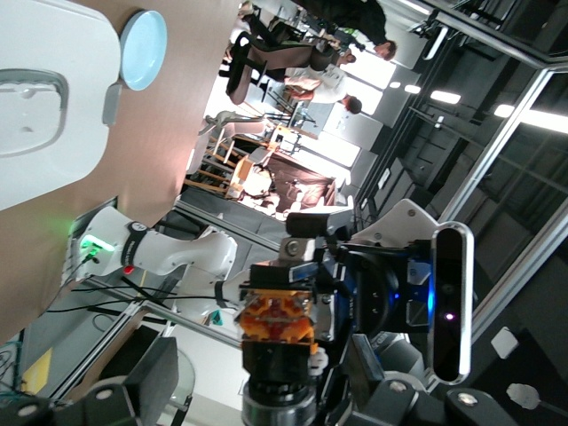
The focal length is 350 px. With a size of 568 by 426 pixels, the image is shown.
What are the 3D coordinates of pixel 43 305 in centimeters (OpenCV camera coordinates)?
(-62.9, 22.9, 87.9)

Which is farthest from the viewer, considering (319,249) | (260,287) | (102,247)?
(102,247)

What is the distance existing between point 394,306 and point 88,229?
0.880m

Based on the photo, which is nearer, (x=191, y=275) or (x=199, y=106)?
(x=191, y=275)

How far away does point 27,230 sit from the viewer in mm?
696

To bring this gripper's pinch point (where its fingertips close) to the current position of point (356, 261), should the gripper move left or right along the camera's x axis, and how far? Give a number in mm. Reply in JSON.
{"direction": "right", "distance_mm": 61}

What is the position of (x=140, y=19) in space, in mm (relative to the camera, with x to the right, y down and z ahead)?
(-318, -429, 742)

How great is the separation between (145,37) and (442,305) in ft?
2.753

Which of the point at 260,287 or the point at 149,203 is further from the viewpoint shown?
the point at 149,203

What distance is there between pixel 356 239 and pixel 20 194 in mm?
399

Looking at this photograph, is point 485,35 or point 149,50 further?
point 485,35

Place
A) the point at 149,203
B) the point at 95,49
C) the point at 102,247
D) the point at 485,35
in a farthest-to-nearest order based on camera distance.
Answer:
the point at 149,203
the point at 485,35
the point at 102,247
the point at 95,49

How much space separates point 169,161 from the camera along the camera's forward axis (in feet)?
4.409

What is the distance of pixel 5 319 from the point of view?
0.753 meters

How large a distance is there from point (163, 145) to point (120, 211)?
282mm

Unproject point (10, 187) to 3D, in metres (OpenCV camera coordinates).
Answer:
(-0.317, -0.033, 0.391)

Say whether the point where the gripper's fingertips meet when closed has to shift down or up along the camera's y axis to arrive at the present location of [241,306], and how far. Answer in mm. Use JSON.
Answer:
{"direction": "up", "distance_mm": 23}

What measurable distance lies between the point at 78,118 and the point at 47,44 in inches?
4.43

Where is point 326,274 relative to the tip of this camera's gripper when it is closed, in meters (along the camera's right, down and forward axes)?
(0.034, -0.028, 0.042)

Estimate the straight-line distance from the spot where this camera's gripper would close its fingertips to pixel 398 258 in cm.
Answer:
14.2

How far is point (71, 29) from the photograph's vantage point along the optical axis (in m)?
0.374

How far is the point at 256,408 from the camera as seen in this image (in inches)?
5.76

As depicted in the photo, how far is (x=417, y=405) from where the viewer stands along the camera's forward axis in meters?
0.102

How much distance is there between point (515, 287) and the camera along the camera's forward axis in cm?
86.6

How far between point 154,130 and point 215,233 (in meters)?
0.391

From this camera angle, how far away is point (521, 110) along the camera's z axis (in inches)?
44.45

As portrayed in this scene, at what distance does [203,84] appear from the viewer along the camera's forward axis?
1.328 meters
